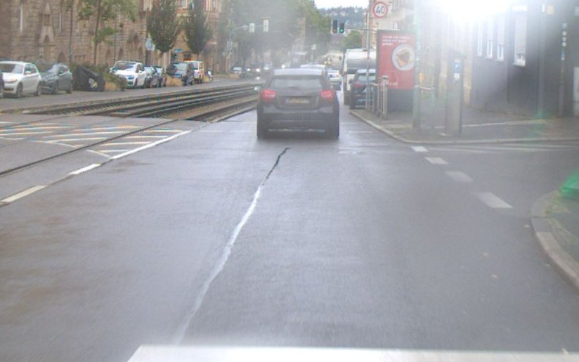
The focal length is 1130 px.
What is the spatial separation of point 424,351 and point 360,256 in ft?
9.93

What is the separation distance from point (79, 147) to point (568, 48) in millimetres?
12173

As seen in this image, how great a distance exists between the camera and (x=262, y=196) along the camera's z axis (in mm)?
13670

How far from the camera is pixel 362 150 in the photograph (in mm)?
20437

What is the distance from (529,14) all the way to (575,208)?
18104 millimetres

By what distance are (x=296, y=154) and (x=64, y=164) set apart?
4180 mm

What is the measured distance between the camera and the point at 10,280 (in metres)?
8.57

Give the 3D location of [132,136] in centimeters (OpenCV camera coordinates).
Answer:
(-321, -88, 2356)

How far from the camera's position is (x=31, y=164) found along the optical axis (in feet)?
56.4

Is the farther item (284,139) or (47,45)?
(47,45)

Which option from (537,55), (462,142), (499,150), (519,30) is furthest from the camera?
(519,30)

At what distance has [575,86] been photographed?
26164 millimetres

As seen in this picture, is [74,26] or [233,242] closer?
[233,242]

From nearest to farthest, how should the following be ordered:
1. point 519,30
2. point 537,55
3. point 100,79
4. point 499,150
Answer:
1. point 499,150
2. point 537,55
3. point 519,30
4. point 100,79

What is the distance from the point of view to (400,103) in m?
36.8

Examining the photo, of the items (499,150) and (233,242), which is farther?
(499,150)

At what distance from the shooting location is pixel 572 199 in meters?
12.6

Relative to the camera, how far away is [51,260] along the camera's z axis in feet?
30.3

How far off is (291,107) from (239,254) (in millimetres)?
13847

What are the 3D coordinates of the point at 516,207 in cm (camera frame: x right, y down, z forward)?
(256, 29, 1269)

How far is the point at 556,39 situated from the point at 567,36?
11.3 inches

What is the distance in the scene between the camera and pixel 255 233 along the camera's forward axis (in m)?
10.8

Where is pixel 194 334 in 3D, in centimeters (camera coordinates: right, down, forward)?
(-56, 86, 683)
